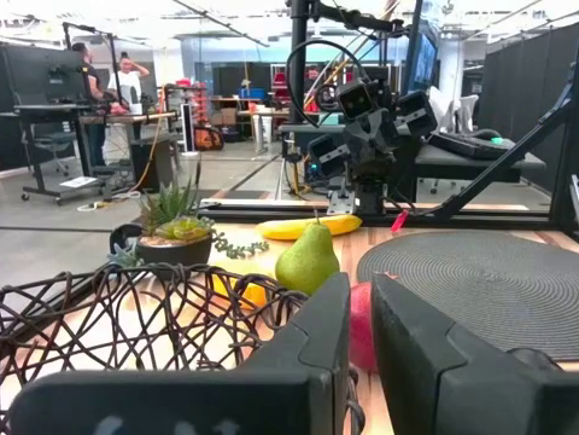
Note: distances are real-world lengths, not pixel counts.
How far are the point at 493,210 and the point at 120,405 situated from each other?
32.90 inches

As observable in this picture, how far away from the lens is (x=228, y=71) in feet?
17.610

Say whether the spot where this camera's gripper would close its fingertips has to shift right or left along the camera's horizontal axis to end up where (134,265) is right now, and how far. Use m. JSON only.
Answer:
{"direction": "left", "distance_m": 0.232}

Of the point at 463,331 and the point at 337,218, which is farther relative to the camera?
the point at 337,218

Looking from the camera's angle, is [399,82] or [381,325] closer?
[381,325]

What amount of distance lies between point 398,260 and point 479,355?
1.806 ft

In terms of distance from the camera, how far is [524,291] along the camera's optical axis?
0.479 metres

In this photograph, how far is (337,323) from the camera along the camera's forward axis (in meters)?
0.073

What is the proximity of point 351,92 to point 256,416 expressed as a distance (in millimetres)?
576

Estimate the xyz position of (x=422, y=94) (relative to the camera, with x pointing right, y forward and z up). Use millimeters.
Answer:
(189, 538, 173)

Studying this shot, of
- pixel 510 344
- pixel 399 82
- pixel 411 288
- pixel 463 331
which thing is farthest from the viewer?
pixel 399 82

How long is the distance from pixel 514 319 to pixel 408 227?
1.143 feet

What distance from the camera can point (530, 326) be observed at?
1.327 feet

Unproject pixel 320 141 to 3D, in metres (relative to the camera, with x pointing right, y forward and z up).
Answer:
(0.048, 0.597, 0.115)

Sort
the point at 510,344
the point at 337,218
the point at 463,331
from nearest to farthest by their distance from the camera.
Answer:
1. the point at 463,331
2. the point at 510,344
3. the point at 337,218

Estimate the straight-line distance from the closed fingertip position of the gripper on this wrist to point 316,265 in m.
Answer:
0.380

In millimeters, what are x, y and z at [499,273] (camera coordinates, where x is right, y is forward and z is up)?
(301, 531, -80)

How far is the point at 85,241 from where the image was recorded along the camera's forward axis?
312.7 cm

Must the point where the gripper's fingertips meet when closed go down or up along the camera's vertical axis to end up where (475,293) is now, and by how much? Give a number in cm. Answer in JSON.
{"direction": "down", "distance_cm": 7.7}

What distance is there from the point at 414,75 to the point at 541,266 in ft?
2.592

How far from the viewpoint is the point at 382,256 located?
0.608m

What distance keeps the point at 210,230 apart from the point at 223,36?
213.10 inches

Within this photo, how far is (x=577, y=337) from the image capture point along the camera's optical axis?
1.250ft

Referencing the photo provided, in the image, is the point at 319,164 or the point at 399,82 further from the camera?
the point at 399,82

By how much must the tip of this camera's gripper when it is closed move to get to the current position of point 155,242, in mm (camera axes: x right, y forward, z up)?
(-199, 434, -13)

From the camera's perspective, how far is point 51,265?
2.741 m

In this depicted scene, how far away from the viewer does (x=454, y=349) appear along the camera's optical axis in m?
0.061
